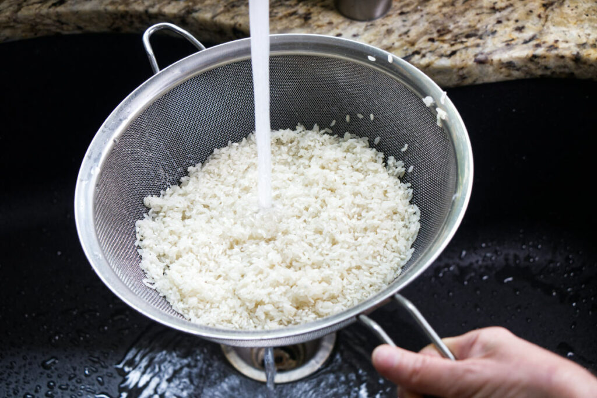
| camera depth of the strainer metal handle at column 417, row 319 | 47cm |
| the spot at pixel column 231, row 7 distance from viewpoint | 68cm |
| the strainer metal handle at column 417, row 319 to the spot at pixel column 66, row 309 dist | 35cm |
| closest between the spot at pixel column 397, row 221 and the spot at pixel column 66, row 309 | the spot at pixel column 397, row 221 |
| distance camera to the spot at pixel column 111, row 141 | 56cm |
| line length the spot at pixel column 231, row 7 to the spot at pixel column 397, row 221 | 25cm |
